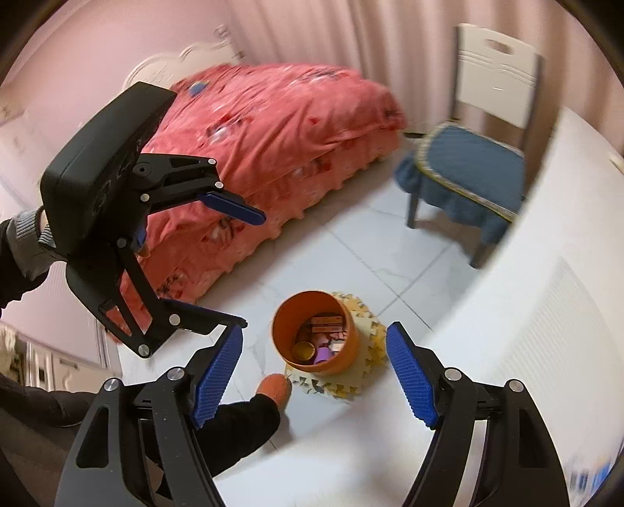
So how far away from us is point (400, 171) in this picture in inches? 30.8 inches
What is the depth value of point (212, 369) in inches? 3.1 inches
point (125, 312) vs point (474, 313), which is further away point (474, 313)
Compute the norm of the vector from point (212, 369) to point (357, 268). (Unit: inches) 38.5 inches
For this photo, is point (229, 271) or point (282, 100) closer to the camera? point (282, 100)
